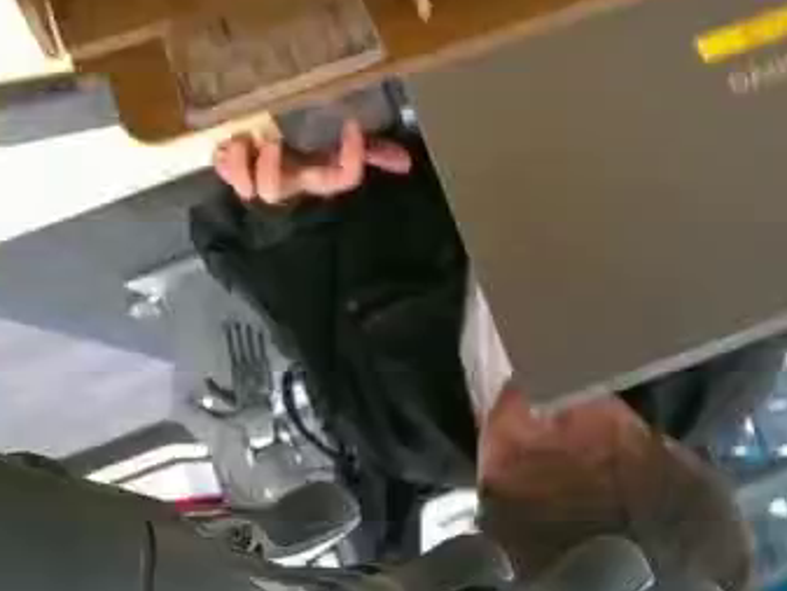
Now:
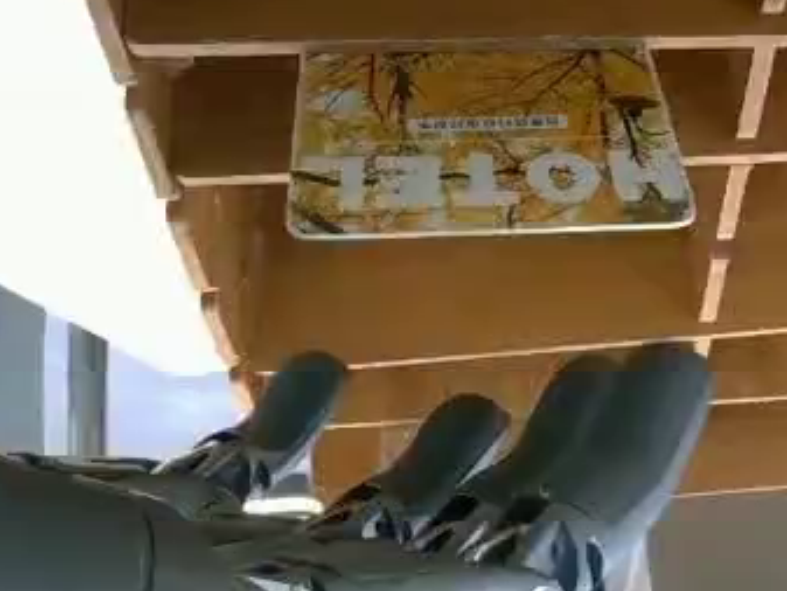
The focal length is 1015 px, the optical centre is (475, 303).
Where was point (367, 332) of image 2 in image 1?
out of view
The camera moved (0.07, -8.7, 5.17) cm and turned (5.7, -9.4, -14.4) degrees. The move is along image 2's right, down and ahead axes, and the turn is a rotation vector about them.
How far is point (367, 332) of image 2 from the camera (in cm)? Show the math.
In image 1: out of view, so can't triangulate
Depth ≈ 22.0 cm
